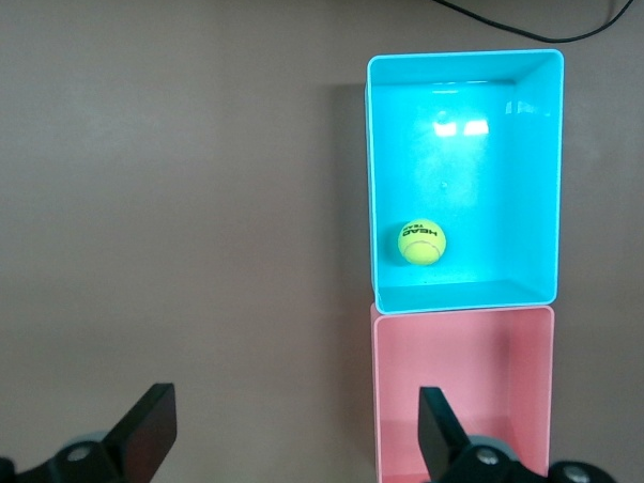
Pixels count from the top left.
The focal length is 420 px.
Prompt: Estimate how far from the lens the point at x=531, y=387 is. Answer in cm. Tell me briefly.
Response: 60cm.

Prompt: Estimate how far from the lens the point at x=461, y=111 is. Answer in cm. Tell me briefly.
Response: 60cm.

Prompt: Estimate how far from the lens the point at x=401, y=477 is. Answer in cm. Tell me briefly.
Response: 67cm.

